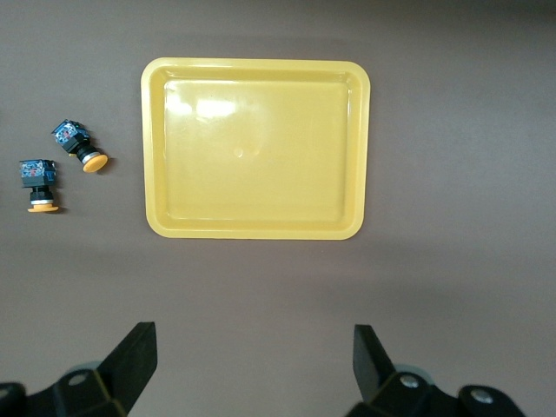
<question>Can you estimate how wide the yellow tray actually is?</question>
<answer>33.7 cm</answer>
